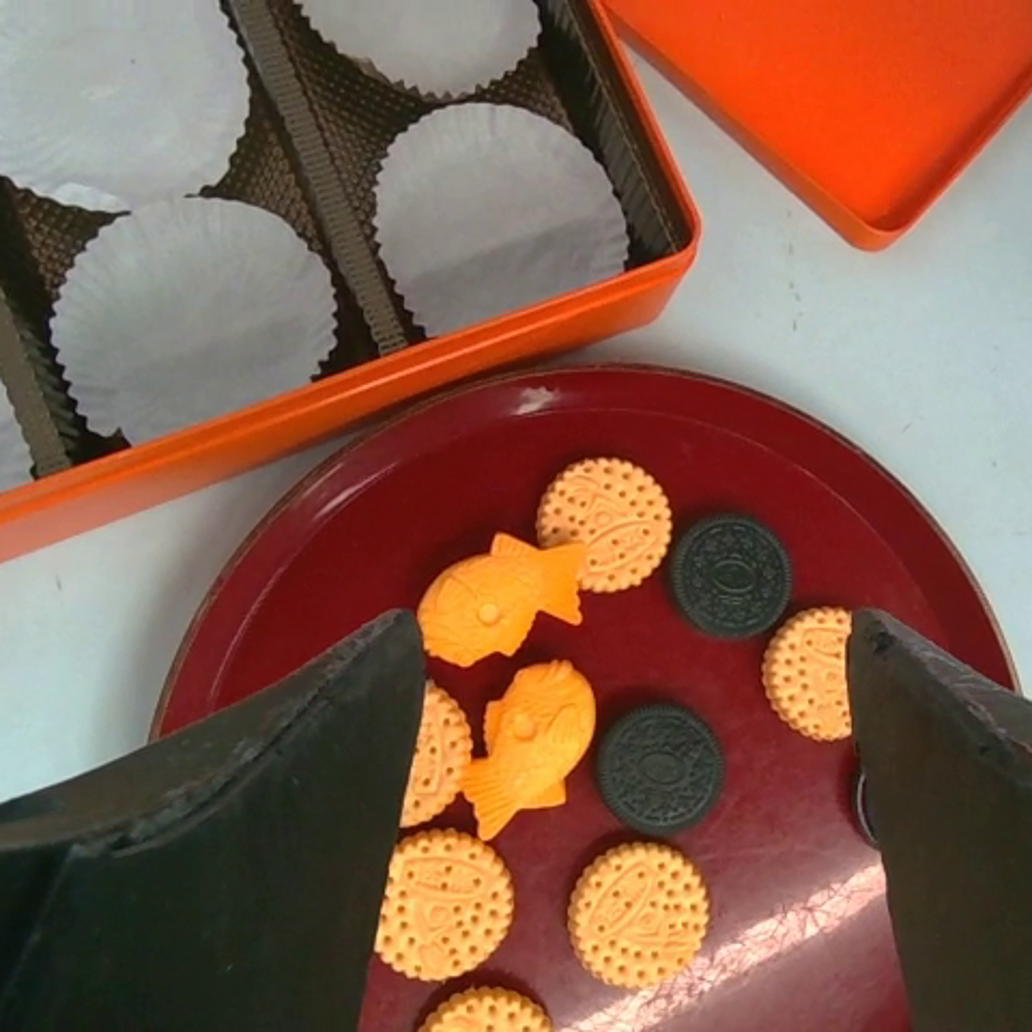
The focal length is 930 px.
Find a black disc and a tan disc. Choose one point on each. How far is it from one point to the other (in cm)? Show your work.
Black disc: pixel (661, 768), depth: about 32.1 cm
Tan disc: pixel (641, 891), depth: about 31.5 cm
Offset across the image: about 4.1 cm
Depth offset = 32.1 - 31.5 = 0.6 cm
Straight-line distance = sqrt(offset across the image^2 + depth offset^2) = sqrt(4.1^2 + 0.6^2) = 4.1 cm
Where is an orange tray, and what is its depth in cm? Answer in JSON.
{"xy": [863, 91], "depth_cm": 38.7}
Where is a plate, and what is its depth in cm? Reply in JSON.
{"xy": [400, 506], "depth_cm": 32.4}
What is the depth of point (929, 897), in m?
0.107
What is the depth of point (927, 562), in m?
0.349
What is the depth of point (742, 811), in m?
0.336
